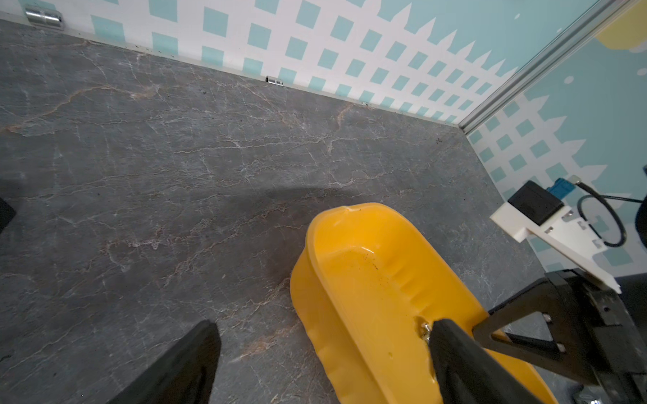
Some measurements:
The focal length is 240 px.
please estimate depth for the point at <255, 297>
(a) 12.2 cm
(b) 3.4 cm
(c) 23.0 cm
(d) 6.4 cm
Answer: c
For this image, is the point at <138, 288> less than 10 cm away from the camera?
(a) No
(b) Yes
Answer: a
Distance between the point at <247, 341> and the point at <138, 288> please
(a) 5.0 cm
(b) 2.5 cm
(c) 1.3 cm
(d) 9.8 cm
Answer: d
